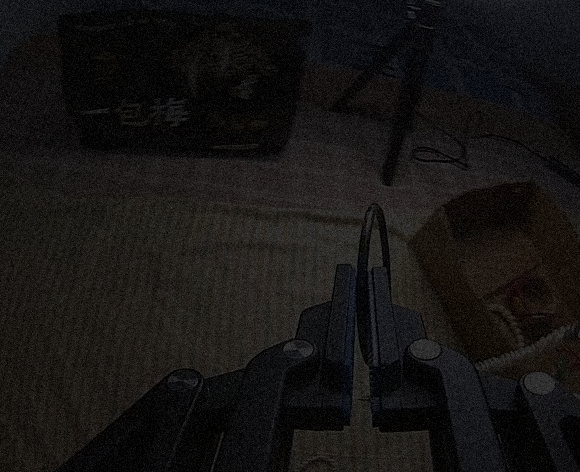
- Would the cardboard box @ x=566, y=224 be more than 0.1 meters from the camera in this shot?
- yep
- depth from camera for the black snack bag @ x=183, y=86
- 0.31 meters
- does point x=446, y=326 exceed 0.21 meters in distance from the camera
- yep
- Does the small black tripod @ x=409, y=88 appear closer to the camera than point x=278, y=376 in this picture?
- nope
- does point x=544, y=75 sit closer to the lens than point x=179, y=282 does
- nope
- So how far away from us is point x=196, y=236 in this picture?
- 0.32 meters
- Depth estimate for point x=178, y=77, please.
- 0.30 meters
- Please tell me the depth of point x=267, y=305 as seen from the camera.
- 0.30 meters
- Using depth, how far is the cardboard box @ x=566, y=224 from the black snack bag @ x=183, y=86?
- 0.42 meters
